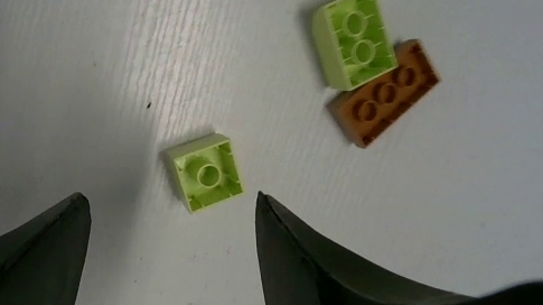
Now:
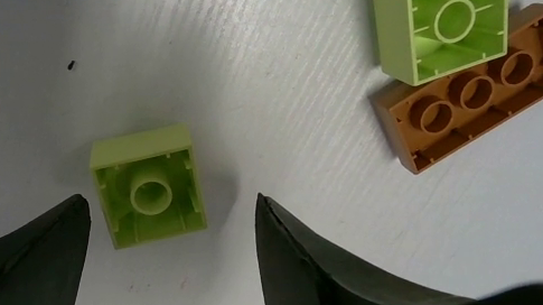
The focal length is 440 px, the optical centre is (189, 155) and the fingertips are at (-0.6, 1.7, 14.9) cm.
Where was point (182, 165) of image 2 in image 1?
[225, 155]
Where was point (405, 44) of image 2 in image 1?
[340, 68]
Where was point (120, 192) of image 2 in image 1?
[190, 174]
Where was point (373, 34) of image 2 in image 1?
[321, 67]
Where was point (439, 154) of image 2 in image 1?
[376, 134]
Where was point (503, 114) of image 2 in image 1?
[408, 105]
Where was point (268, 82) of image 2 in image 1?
[265, 103]
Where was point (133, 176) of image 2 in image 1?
[197, 163]
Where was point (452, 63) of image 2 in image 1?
[369, 75]
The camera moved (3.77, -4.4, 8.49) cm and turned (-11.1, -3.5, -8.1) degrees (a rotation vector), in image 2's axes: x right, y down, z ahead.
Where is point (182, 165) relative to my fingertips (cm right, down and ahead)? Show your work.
Same point in image 1: (225, 155)
Lens distortion: small
Corrected for the turn = (225, 155) rotated by (11.1, 3.5, 8.1) degrees = (259, 76)
Parallax in y = 76 - 165 = -89 px
Pixels from centre = 76 - 155 = -79 px
Depth = (focal length · move down - pixels from centre · move ahead) / parallax = (440 · (-4.4) - (-79) · 8.49) / (-89) = (-1936 - (-670.71)) / (-89) = -1265.29 / (-89) = 14.2 cm
Right of the camera = (x - centre x) · depth / focal length = (182 - 189) · 14.2 / 440 = -0.2 cm
Down from the camera = (y - centre y) · depth / focal length = (165 - 155) · 14.2 / 440 = 0.3 cm
From the fingertips = (right, down, depth) - fingertips = (-0.2, 0.3, 14.2) - (-0.6, 1.7, 14.9) = (0.4, -1.4, -0.7) cm
Between the fingers? maybe
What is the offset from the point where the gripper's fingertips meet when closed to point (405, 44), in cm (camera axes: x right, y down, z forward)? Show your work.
Same point in image 1: (340, 68)
Lens distortion: small
Corrected for the turn = (340, 68) rotated by (11.1, 3.5, 8.1) degrees = (398, -2)
Parallax in y = -2 - 44 = -46 px
Pixels from centre = -2 - 155 = -157 px
Depth = (focal length · move down - pixels from centre · move ahead) / parallax = (440 · (-4.4) - (-157) · 8.49) / (-46) = (-1936 - (-1332.93)) / (-46) = -603.07 / (-46) = 13.1 cm
Right of the camera = (x - centre x) · depth / focal length = (405 - 189) · 13.1 / 440 = 6.4 cm
Down from the camera = (y - centre y) · depth / focal length = (44 - 155) · 13.1 / 440 = -3.3 cm
From the fingertips = (right, down, depth) - fingertips = (6.4, -3.3, 13.1) - (-0.6, 1.7, 14.9) = (7.0, -5.0, -1.8) cm
Between the fingers? no
